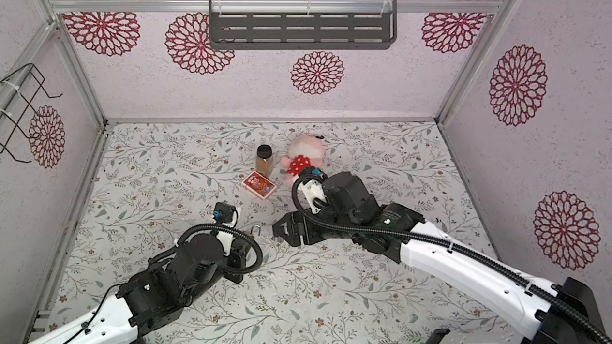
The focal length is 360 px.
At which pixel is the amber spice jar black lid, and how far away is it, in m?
(264, 157), 1.023 m
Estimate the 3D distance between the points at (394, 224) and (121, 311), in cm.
42.6
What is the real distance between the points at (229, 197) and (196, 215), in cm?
10.5
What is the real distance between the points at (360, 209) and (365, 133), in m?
0.657
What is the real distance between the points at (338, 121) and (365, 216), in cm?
70.0
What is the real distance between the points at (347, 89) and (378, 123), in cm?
16.6
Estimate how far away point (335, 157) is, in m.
1.142
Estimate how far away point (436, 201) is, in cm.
103.3
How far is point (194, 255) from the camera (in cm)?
54.2
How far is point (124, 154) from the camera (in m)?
1.147
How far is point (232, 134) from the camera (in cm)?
120.2
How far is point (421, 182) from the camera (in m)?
1.078
